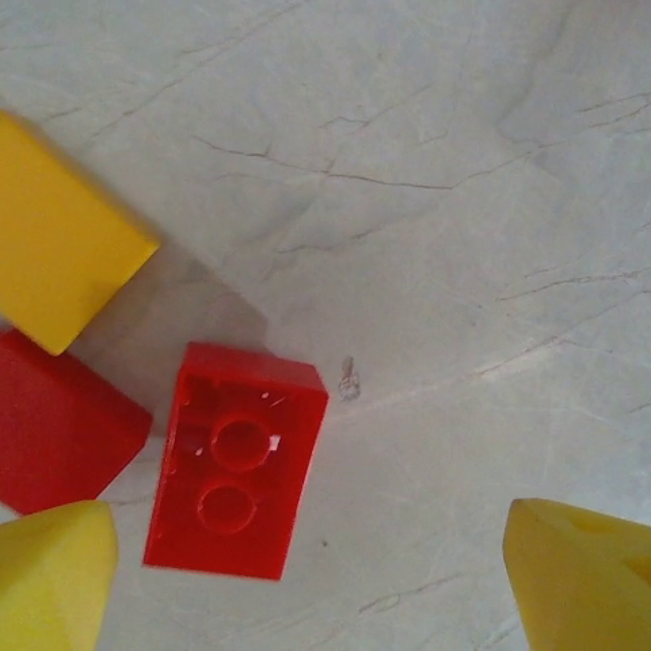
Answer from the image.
Query: Which side edge of the image does the yellow brick at (22, 231) manage to be nearer to than the red brick at (235, 461), right or left?
Result: left
Query: Which of the red brick at (235, 461) or the yellow brick at (22, 231) could be slid left, as the camera sees it, without getting any closer to the other?
Result: the yellow brick
